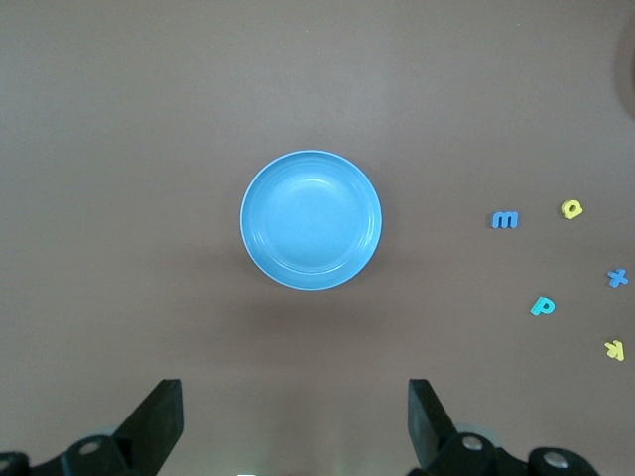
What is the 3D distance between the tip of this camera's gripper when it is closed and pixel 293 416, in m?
0.507

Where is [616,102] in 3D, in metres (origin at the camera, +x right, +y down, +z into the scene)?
(0.416, -0.197, 0.536)

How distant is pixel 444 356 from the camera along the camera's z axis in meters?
0.605

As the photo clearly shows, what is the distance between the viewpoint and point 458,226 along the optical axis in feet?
1.855

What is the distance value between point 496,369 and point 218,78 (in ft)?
1.983

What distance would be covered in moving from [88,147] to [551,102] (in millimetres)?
649

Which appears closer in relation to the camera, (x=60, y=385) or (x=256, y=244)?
(x=256, y=244)

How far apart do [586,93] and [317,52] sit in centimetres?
38.0

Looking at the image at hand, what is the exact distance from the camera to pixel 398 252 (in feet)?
1.872

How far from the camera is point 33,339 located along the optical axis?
585 mm

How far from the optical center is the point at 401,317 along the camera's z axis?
590 mm

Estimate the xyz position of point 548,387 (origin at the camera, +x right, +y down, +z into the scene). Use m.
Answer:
(0.370, 0.236, 0.619)

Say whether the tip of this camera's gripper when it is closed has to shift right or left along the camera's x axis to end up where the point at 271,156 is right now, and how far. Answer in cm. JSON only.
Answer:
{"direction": "left", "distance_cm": 5.9}

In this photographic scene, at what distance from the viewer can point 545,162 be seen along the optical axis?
0.550m

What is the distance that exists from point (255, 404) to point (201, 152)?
0.398m

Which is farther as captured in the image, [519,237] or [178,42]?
[519,237]

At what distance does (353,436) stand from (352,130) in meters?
0.485

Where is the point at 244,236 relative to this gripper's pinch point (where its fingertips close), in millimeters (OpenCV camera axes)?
(-95, -70, 370)

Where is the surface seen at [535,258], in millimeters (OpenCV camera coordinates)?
(324, 24, 577)

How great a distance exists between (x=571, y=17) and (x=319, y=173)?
1.302 feet

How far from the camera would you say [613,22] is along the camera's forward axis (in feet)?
1.690

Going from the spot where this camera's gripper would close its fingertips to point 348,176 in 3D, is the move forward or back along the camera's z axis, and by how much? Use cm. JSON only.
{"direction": "forward", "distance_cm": 37.0}

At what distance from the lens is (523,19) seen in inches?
20.14

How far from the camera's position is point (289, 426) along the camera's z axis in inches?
24.52
